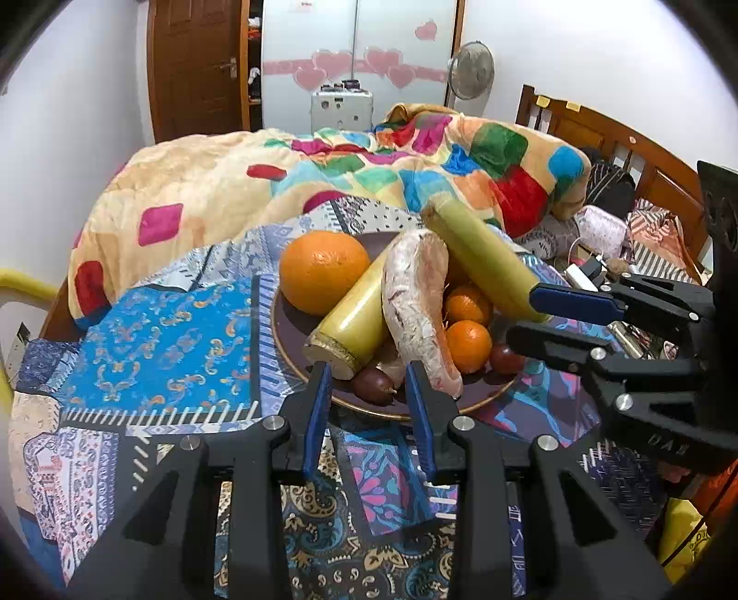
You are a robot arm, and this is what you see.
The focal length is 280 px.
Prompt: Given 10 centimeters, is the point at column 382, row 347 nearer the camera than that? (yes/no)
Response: no

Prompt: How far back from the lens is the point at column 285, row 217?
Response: I'd say 38.9 centimeters.

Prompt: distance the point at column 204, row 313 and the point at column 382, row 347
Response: I'd say 15.3 centimeters.

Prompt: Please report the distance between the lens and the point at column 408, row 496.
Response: It's 12.3 centimeters away.

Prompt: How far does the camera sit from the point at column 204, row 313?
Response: It's roughly 20.9 centimeters from the lens.

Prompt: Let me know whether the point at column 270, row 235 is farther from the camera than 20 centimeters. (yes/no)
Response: yes

